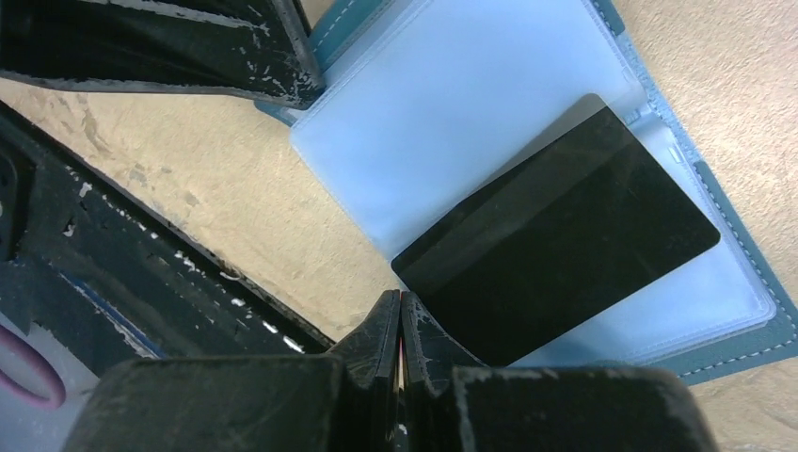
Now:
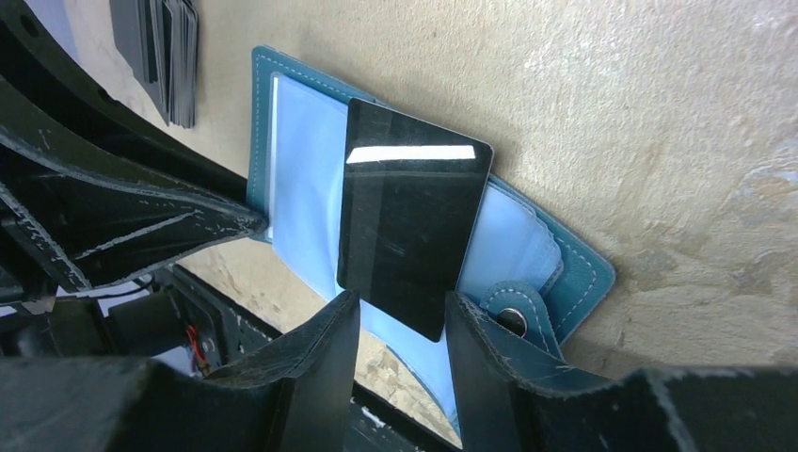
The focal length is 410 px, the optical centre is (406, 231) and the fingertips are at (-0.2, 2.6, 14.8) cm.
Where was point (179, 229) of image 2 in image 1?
[210, 40]
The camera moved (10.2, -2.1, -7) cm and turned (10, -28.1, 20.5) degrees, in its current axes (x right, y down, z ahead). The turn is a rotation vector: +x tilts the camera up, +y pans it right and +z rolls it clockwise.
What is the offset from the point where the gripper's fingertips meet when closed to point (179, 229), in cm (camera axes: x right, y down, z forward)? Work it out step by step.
Same point in image 1: (210, 40)
Lens distortion: small
Corrected for the turn = (210, 40) rotated by (-10, 28.1, -20.5) degrees = (392, 172)
Parallax in x = 392 − 179 = 213 px
Pixels from centre = 392 − 406 = -14 px
Depth = (focal length × move right − pixels from centre × move ahead) / parallax = (410 × 10.2 − (-14) × (-7)) / 213 = (4182 − 98) / 213 = 4084 / 213 = 19.2 cm
Right of the camera ≈ -10.8 cm
Down from the camera ≈ -0.1 cm
Offset = (right, down, depth) − fingertips = (-10.8, -0.1, 19.2) − (-0.2, 2.6, 14.8) = (-10.6, -2.7, 4.4) cm
Between the fingers? no
